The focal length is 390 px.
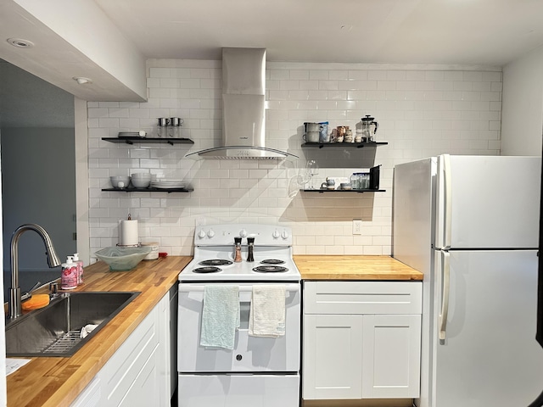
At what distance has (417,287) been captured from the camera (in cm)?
255

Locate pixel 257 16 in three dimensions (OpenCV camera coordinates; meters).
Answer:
(-0.08, -1.11, 2.30)

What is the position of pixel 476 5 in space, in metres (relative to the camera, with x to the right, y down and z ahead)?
(1.14, -1.10, 2.15)

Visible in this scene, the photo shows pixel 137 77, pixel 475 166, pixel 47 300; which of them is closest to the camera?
pixel 47 300

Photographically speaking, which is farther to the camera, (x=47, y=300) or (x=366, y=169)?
(x=366, y=169)

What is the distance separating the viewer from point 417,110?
3207mm

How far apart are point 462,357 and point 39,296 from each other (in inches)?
93.3

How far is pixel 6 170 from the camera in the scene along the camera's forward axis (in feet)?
19.3

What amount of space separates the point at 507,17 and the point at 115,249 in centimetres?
298

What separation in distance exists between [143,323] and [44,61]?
1.45 meters

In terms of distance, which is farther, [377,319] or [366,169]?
[366,169]

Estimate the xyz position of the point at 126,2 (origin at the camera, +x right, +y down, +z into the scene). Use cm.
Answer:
(-79, -109, 211)

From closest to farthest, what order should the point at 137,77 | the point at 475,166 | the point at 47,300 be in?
the point at 47,300 → the point at 475,166 → the point at 137,77

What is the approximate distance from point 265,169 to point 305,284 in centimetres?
105

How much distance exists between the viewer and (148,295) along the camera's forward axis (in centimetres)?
204

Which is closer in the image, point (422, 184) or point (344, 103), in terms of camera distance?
point (422, 184)

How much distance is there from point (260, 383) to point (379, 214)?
1.61 m

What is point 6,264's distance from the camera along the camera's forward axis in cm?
432

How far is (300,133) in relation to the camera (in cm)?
316

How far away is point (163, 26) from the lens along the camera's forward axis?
8.06 ft

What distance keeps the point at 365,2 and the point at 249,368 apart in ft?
7.46

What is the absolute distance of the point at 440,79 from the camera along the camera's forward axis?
3203 millimetres

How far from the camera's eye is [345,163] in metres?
3.18
